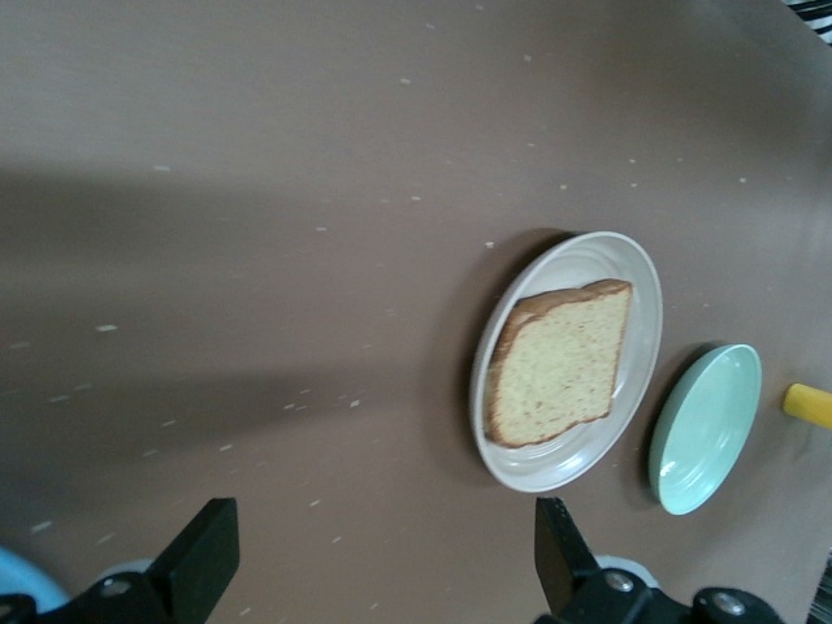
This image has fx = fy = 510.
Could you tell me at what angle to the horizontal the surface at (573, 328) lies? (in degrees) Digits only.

9

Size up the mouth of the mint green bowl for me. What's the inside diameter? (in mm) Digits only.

188

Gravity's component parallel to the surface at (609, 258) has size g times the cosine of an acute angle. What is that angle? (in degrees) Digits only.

60

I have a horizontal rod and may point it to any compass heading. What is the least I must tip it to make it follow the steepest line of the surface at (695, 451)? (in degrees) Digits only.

2

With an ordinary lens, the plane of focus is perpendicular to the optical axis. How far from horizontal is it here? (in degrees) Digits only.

38

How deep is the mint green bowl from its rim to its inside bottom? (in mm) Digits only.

18

